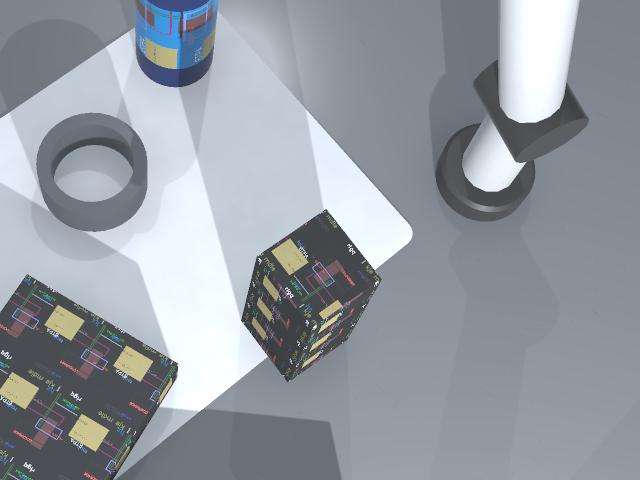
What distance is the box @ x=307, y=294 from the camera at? 98.8 centimetres
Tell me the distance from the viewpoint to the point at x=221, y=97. 124.5 centimetres
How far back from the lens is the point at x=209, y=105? 124.1 centimetres
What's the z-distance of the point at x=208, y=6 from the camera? 111.8 centimetres
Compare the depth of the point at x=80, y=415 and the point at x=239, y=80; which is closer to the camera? the point at x=80, y=415
